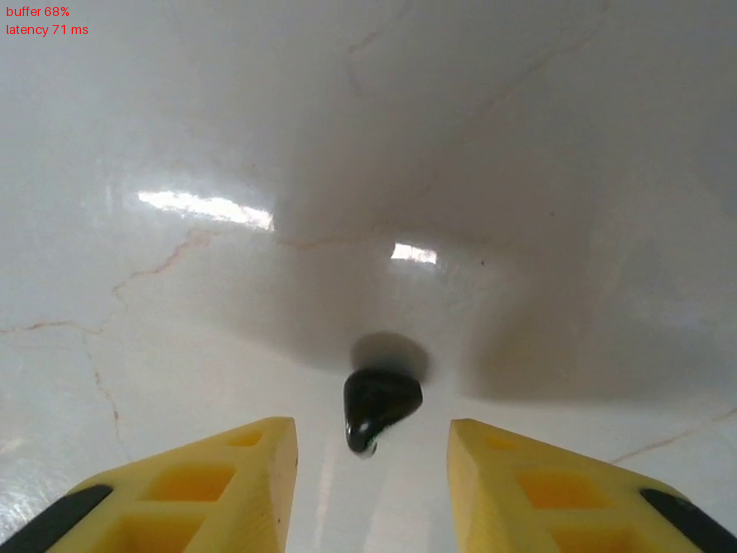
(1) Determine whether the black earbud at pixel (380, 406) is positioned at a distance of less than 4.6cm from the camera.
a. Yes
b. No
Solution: b.
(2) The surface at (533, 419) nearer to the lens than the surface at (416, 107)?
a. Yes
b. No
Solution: b.
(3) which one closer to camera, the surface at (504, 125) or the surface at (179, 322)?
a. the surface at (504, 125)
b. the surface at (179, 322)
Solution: a.
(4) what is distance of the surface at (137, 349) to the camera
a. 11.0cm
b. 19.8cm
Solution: a.
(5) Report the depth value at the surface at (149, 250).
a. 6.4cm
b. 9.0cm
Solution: b.
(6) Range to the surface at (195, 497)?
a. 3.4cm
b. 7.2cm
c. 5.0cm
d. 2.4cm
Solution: b.
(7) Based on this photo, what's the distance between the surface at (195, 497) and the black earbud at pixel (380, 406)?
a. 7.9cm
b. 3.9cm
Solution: b.
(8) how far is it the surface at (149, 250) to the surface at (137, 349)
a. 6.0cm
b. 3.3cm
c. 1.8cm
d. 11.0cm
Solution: b.
